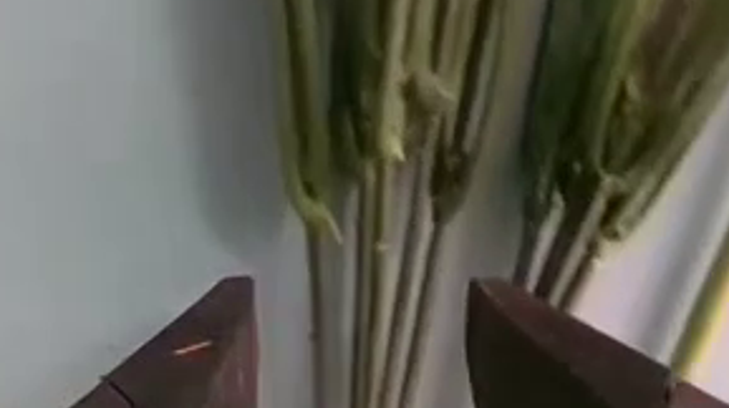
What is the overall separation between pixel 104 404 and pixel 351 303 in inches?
3.00

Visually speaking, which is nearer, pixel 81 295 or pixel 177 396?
pixel 177 396

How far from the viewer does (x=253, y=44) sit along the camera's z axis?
129mm

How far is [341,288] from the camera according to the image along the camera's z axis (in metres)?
0.142

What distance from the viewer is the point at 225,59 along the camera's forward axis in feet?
0.422

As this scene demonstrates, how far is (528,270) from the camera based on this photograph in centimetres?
14.8

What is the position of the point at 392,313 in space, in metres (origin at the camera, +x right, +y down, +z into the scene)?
(0.004, 0.019, 0.144)

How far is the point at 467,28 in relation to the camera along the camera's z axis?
0.129m

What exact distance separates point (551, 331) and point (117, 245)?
0.248ft

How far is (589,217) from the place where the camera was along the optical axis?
0.144m

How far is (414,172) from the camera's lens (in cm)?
13.5

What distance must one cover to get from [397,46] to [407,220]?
0.100 feet

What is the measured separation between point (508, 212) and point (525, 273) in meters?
0.012

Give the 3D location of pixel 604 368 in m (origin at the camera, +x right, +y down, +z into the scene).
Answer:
(0.022, 0.016, 0.080)

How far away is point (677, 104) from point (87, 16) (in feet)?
0.320

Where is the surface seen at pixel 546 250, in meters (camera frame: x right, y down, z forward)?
(0.032, 0.008, 0.148)

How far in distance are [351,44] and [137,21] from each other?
0.033 m

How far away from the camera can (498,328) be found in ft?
0.311

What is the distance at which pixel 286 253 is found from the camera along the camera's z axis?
14.0 centimetres
